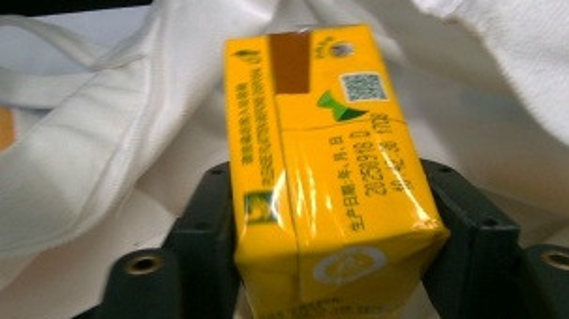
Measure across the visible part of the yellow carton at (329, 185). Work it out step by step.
True size ≈ 3.3 cm
Opposite edges: (237, 214), (418, 158)
Apparent size = √((418 - 237)² + (214 - 158)²) = 189 px
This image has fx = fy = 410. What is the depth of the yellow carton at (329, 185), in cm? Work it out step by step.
Depth = focal length · true size / apparent size = 410 · 3.3 / 189 = 7.2 cm
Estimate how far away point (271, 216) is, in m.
0.067
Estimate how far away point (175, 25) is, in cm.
16.7
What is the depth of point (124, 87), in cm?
15.1
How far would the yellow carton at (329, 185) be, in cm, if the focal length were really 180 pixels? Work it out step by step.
Depth = focal length · true size / apparent size = 180 · 3.3 / 189 = 3.1 cm
